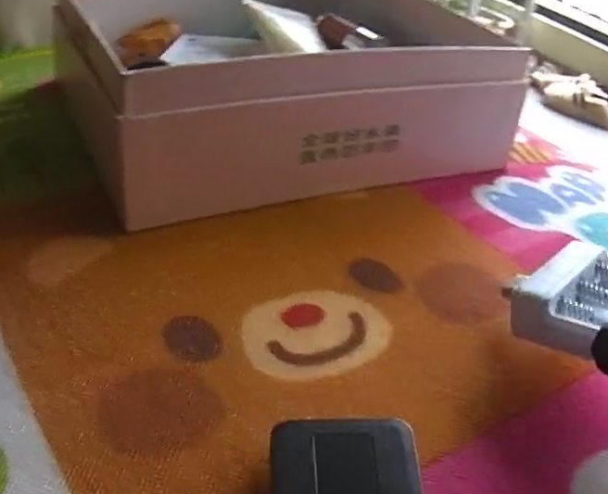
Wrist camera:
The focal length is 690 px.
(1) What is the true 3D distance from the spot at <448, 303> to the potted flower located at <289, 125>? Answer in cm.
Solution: not in view
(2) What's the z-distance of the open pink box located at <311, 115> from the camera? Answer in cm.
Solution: about 28.4 centimetres
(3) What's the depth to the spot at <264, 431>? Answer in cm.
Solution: about 19.7 centimetres
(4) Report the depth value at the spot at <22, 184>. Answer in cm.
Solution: about 30.5 centimetres
